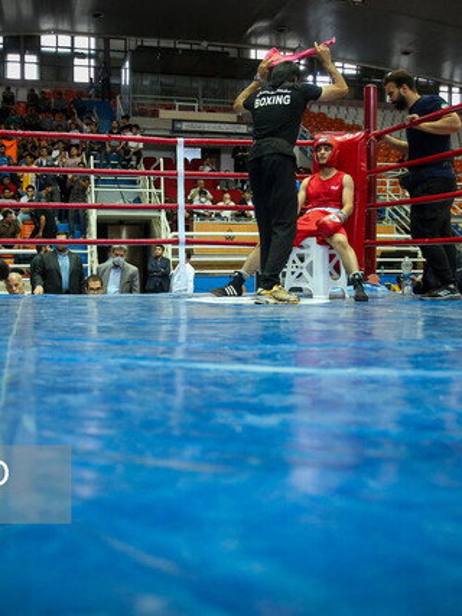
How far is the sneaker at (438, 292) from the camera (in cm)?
309.0
